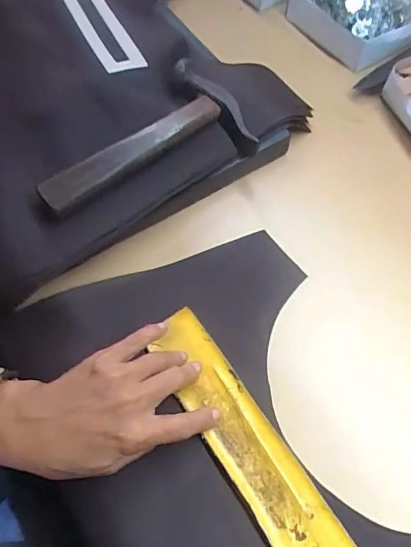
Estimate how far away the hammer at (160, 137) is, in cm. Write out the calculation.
Edge pixels: (59, 216), (213, 81)
True span across the view ≈ 18.2 cm
Span in the image = √((213 - 59)² + (216 - 81)²) = 205 px
Focal length ≈ 430 px
Distance = focal length · true span / span in the image = 430 · 18.2 / 205 = 38.2 cm
